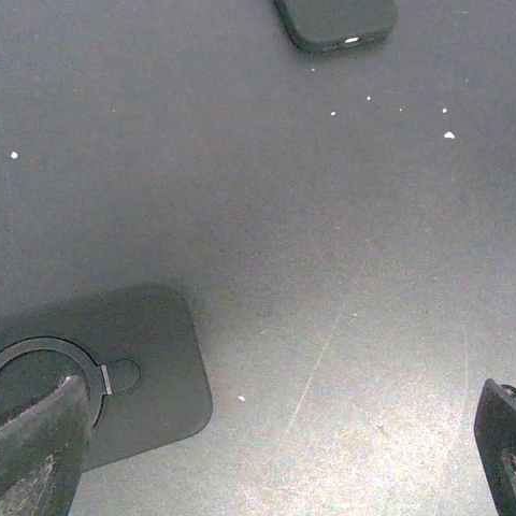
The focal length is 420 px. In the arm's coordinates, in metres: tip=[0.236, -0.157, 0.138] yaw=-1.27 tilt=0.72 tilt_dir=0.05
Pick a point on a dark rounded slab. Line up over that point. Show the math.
Dark rounded slab: pixel (334, 23)
Where the gripper would land: (233, 383)
Offset right in the image ≈ 0.055 m
Offset up in the image ≈ 0.220 m
Image right, in the arm's axes = (cos(yaw), sin(yaw)) = (cos(-1.27), sin(-1.27)) = (0.296, -0.955)
Image up, in the arm's axes = (-sin(yaw), cos(yaw)) = (0.955, 0.296)
Move = offset right * image right + offset up * image up = 0.055 * (0.296, -0.955) + 0.220 * (0.955, 0.296) = (0.226, 0.013) m
Goal = tip + move = (0.236, -0.157) + (0.226, 0.013) = (0.462, -0.144) m
Length of the move = sqrt(0.226^2 + 0.013^2) = 0.226 m
Lined up before the move (within 0.02 m)? 0.226 >= 0.02, so no
